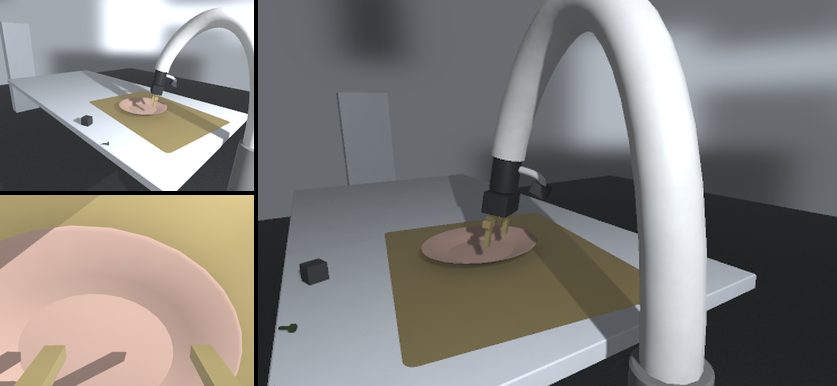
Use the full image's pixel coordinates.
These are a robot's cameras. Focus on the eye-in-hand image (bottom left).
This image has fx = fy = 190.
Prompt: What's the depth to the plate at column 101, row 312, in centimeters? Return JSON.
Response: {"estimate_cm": 15.4}

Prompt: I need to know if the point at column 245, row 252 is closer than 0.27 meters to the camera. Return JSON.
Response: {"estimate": true}

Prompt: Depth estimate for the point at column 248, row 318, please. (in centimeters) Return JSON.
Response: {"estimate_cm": 16.8}

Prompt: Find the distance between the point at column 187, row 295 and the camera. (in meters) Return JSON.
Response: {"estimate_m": 0.137}

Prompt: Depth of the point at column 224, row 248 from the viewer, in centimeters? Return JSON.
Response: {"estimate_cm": 13.9}

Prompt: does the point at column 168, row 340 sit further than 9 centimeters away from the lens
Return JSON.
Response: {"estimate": true}

